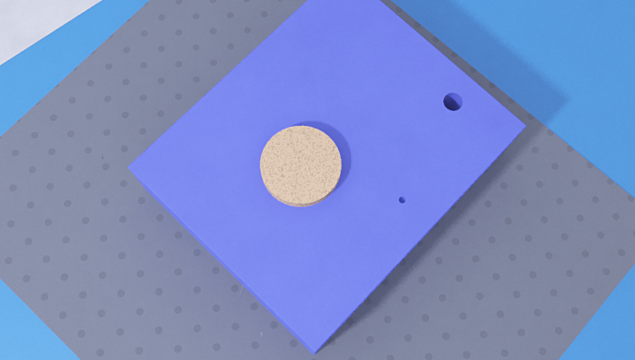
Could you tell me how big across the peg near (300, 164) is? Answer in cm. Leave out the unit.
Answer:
5
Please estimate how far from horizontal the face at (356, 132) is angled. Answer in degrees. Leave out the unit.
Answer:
0
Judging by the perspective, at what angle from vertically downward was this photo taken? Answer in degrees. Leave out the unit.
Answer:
15
